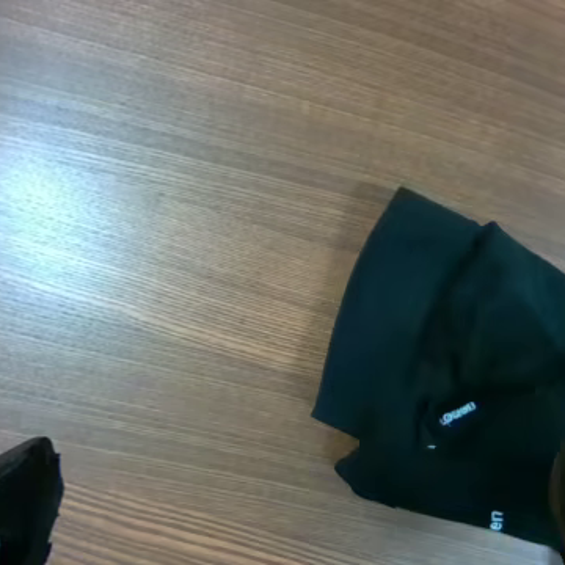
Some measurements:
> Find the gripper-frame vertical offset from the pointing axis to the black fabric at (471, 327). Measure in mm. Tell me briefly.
You'd move 124 mm down.
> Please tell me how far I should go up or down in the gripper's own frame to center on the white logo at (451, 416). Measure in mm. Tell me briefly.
You'd move 182 mm down.
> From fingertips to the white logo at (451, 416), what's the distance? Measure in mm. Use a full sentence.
Measured from the fingertips, the white logo at (451, 416) is 306 mm away.
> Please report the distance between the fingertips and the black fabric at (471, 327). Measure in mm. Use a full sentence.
Distance from the claw tips to the black fabric at (471, 327) is estimated at 309 mm.
